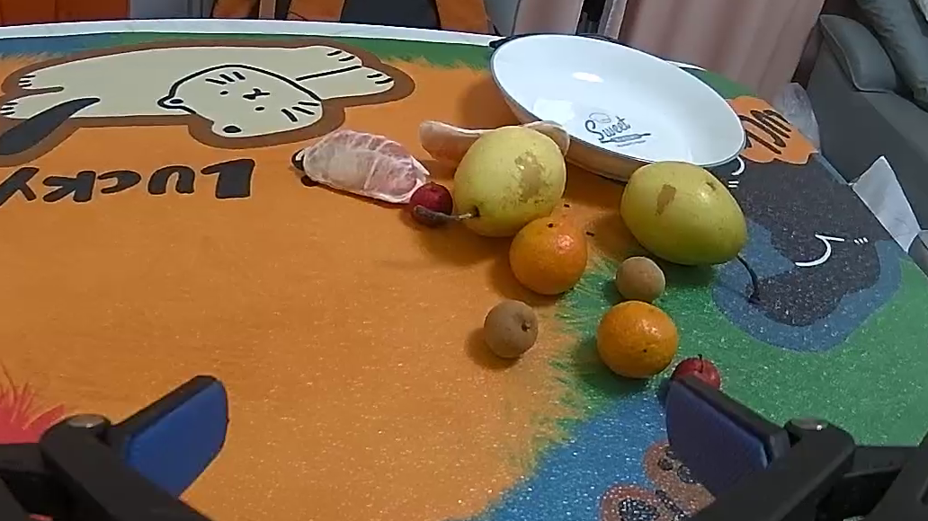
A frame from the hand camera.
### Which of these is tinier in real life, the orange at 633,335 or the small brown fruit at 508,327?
the small brown fruit

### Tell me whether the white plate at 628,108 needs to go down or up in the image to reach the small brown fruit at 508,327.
down

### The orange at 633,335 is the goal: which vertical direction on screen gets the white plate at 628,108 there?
down

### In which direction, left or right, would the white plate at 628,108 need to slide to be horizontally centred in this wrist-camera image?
left

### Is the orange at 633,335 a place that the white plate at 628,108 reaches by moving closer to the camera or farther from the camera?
closer

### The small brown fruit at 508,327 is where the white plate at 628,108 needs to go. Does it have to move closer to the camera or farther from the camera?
closer

